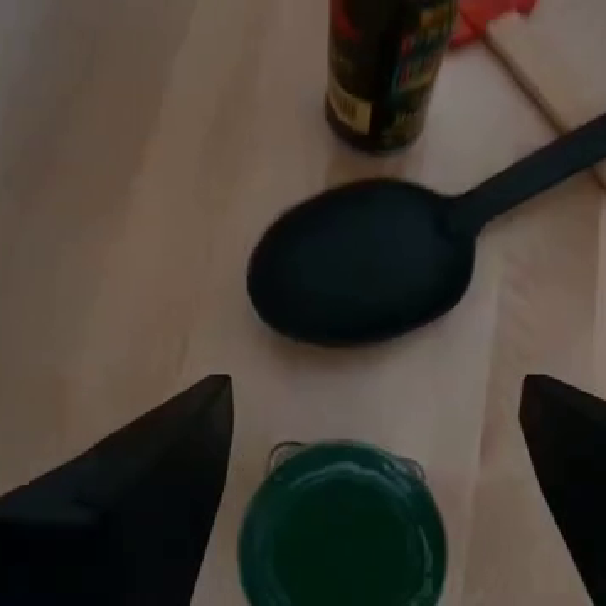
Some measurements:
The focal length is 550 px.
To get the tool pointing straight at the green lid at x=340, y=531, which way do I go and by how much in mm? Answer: Left by 8 mm / down by 26 mm
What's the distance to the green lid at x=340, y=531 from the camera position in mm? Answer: Approximately 112 mm
